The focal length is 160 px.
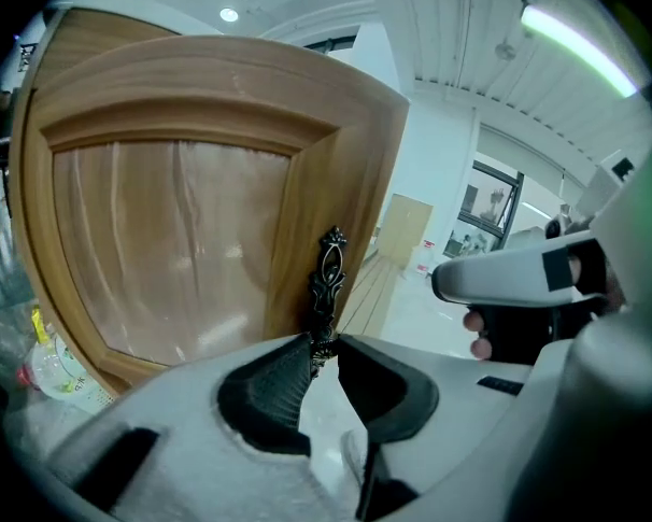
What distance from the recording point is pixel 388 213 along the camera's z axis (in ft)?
7.389

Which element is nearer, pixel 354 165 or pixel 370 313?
pixel 354 165

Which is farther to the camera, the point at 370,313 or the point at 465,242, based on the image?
the point at 465,242

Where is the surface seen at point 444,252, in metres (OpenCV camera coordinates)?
(1.814, -0.118, 2.170)

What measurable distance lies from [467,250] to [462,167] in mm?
1212

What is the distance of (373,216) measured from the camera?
0.308 ft

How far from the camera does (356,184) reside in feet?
0.272

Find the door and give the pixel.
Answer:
(173,230)

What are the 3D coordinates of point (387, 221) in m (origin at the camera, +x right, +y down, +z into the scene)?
(0.917, -0.585, 2.280)

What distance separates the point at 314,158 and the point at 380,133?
40 mm

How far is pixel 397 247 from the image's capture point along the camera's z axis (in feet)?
7.493

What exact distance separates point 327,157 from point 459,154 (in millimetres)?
2813

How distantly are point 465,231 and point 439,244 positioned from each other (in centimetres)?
51.8

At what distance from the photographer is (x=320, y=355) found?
10.2cm

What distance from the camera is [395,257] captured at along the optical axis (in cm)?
232.5

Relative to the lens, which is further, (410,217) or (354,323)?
(410,217)

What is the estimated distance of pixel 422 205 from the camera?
6.617 feet

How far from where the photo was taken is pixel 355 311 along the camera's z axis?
0.891 m
